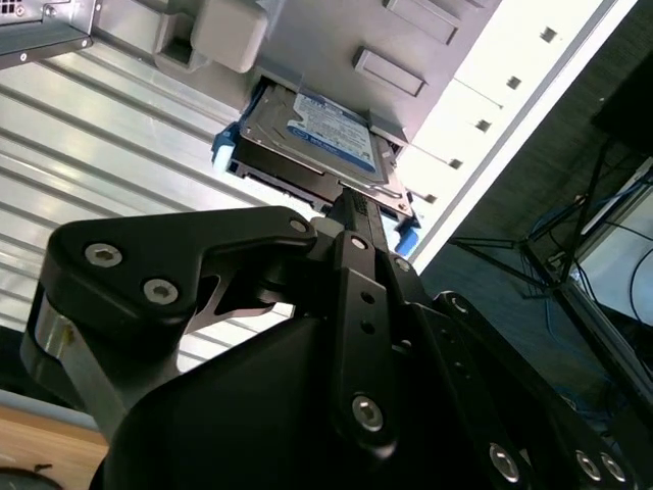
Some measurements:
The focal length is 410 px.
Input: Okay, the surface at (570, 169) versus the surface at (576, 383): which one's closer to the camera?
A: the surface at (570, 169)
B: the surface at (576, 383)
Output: A
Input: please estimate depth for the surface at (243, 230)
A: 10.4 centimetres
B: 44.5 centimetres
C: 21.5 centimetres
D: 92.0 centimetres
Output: A
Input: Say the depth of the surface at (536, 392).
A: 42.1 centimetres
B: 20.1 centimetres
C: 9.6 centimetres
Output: C
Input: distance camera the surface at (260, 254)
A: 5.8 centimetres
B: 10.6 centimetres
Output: B
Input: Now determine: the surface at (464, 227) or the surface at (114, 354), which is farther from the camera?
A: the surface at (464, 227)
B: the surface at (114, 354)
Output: A
